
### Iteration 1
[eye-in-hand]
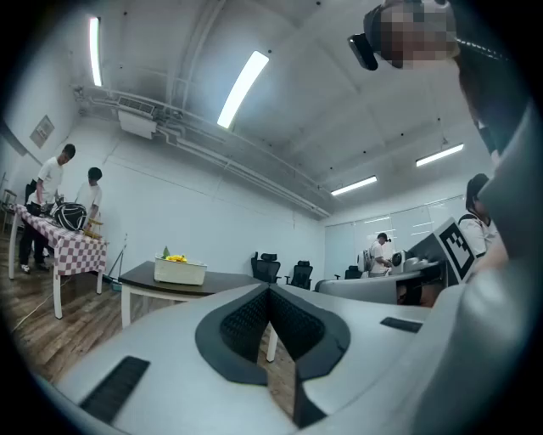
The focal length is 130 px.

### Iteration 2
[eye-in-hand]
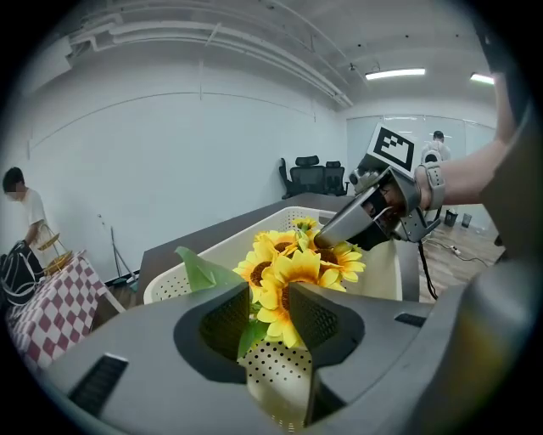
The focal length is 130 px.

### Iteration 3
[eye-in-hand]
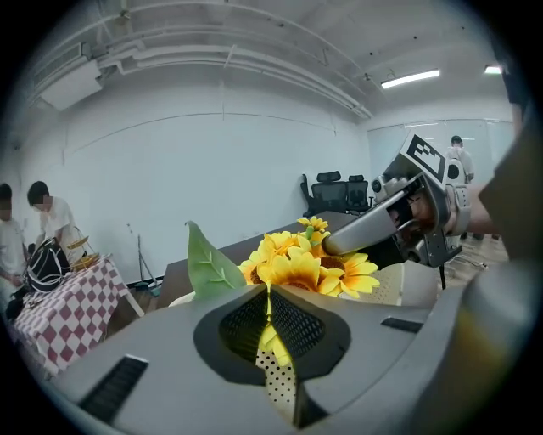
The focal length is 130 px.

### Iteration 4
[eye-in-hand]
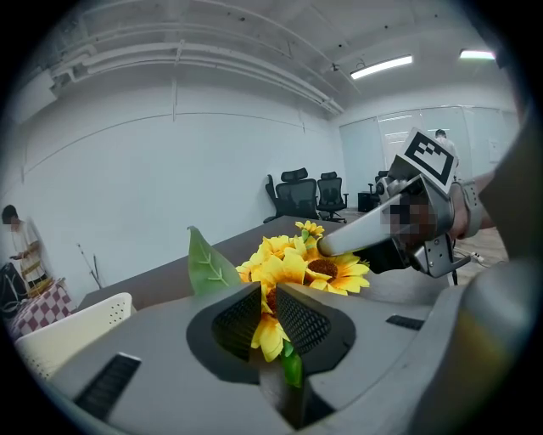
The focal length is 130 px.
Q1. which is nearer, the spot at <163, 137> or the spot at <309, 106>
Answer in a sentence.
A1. Between the spot at <163, 137> and the spot at <309, 106>, the one closer to the camera is the spot at <163, 137>.

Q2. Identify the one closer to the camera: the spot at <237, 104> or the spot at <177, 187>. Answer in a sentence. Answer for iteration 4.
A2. Looking at the spot at <237, 104> and the spot at <177, 187>, the camera sits closer to the spot at <177, 187>.

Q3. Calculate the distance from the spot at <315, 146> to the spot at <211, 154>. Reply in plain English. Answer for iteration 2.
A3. Straight-line distance, the spot at <315, 146> to the spot at <211, 154>: 2.2 metres.

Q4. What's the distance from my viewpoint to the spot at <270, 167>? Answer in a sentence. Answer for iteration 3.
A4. The photo places the spot at <270, 167> at a depth of 1.8 metres.

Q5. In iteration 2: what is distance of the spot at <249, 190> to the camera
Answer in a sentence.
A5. Along the camera's viewing axis, the spot at <249, 190> is 1.9 metres out.

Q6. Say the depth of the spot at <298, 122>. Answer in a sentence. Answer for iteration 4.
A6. Along the camera's viewing axis, the spot at <298, 122> is 2.2 metres out.

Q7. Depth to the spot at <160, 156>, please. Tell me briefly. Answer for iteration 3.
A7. The depth of the spot at <160, 156> is 1.2 metres.

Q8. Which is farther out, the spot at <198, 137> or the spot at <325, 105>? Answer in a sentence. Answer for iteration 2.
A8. Checking the spot at <198, 137> against the spot at <325, 105>, the farther from the camera turns out to be the spot at <325, 105>.

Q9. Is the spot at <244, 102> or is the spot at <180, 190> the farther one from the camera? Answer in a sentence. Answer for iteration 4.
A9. Of the spot at <244, 102> and the spot at <180, 190>, the one sitting further away is the spot at <244, 102>.

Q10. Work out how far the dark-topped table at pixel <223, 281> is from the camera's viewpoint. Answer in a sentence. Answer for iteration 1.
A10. The dark-topped table at pixel <223, 281> lies at roughly 1.0 metres from the camera.

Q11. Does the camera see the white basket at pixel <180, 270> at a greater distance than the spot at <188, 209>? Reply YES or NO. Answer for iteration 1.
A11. NO

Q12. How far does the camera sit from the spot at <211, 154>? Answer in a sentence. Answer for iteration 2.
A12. The distance from the camera to the spot at <211, 154> is 1.4 metres.

